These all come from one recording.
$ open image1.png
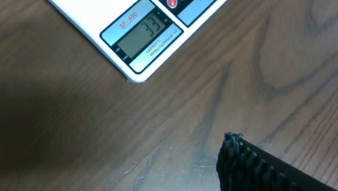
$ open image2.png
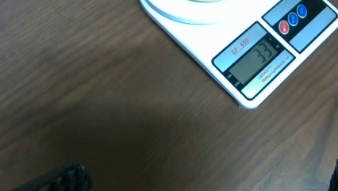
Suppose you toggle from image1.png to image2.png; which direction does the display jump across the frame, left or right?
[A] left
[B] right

B

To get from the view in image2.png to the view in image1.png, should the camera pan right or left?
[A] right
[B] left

A

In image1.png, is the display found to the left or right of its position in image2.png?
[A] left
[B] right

A

